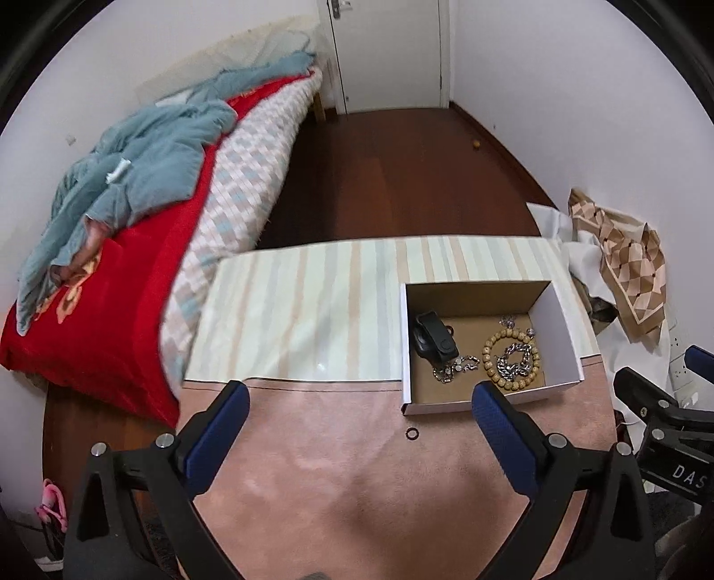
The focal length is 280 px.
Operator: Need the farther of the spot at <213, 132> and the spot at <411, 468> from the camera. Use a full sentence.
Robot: Comparing the spot at <411, 468> and the spot at <213, 132>, the more distant object is the spot at <213, 132>.
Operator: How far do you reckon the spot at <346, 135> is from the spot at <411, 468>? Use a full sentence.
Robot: The vector from the spot at <346, 135> to the spot at <411, 468> has a length of 1.840 m.
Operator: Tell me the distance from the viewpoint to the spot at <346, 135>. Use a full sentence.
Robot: Looking through the camera, the spot at <346, 135> is about 1.564 m away.
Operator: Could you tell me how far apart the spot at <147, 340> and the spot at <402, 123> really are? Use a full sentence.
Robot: The distance separating the spot at <147, 340> and the spot at <402, 123> is roughly 1.956 m.
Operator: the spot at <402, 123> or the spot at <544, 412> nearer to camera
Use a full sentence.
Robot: Between the spot at <402, 123> and the spot at <544, 412>, the one that comes first in depth is the spot at <544, 412>.
